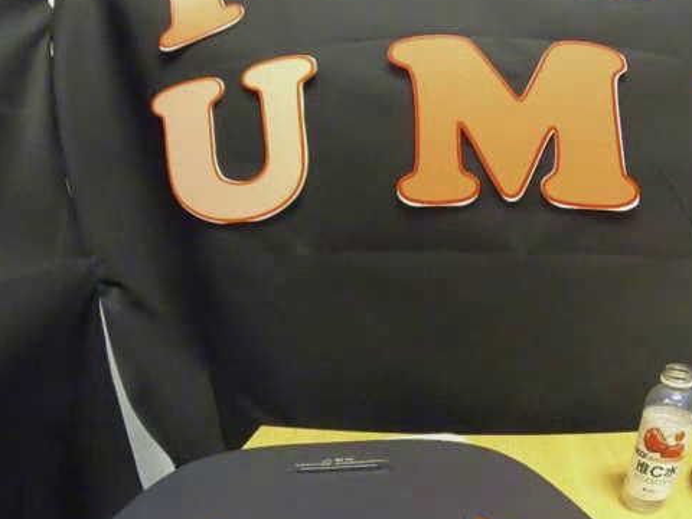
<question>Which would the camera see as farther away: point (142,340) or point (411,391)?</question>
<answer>point (142,340)</answer>
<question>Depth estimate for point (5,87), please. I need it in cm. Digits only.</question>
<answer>67.8</answer>
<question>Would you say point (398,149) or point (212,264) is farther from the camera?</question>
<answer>point (212,264)</answer>
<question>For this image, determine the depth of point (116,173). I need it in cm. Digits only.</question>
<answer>81.8</answer>
